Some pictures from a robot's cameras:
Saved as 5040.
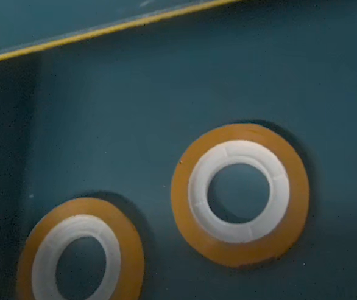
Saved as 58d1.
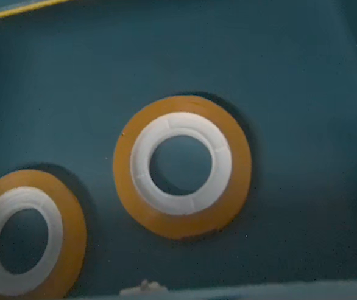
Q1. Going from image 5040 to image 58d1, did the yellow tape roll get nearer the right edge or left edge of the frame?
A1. left edge

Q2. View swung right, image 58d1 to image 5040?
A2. no

